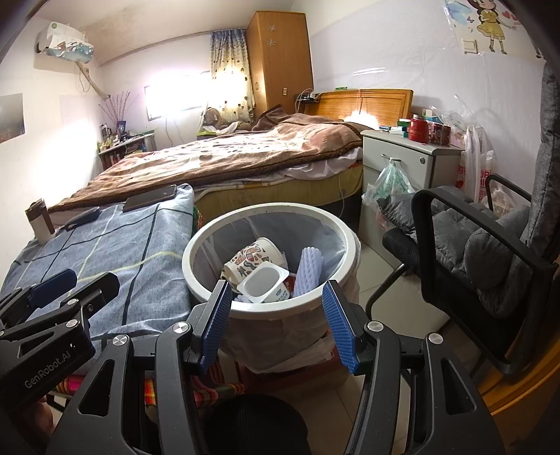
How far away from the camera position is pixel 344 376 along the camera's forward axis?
52.2cm

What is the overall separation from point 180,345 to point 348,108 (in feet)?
5.863

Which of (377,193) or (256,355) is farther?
(377,193)

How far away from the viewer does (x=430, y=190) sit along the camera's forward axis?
0.283m

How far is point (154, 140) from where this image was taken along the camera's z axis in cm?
245.1

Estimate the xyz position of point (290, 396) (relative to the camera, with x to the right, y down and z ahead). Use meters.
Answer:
(0.048, 0.484, 0.504)

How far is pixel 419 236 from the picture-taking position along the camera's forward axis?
1.061ft

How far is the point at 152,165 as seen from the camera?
4.155 ft

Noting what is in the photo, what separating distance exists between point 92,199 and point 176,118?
2302 millimetres

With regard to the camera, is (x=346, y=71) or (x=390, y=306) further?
(x=346, y=71)

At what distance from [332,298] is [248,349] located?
18.4 centimetres

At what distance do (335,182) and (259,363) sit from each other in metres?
0.874

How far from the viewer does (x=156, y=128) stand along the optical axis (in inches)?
94.78

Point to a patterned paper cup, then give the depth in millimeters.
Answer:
[250, 261], 319 millimeters

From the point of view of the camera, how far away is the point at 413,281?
33.20 inches

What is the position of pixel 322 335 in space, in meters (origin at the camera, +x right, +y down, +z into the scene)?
(0.064, 0.136, 0.260)

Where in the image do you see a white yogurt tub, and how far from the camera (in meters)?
(264,284), 0.293 meters

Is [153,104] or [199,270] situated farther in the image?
[153,104]

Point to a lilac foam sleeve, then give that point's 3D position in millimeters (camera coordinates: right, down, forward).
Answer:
[308,271], at (48, 54, 298)

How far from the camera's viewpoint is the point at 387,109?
1.024 m
